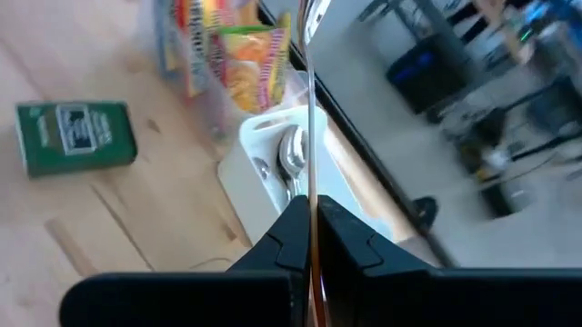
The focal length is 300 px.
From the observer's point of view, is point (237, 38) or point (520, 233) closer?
point (237, 38)

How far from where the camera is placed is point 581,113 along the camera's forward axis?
8.760ft

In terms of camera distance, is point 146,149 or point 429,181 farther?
point 429,181

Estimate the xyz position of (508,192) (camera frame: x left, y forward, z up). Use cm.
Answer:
(-203.1, 271.4, -27.5)

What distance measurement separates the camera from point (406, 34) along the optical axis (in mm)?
3242

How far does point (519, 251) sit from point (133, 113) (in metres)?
3.53

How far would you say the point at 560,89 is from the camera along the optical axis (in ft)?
8.91

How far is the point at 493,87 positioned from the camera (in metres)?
3.10

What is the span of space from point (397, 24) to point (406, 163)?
1840mm

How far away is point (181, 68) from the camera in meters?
0.33

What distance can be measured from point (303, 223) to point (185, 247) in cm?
24.4

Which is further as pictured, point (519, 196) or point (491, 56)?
point (519, 196)

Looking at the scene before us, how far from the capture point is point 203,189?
1.072 feet

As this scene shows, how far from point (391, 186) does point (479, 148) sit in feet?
9.55

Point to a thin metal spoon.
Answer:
(310, 108)

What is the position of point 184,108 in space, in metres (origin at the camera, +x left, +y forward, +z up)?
(0.126, 0.355, 0.065)

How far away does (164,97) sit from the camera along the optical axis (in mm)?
346

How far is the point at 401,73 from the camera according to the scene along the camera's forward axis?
2.52m
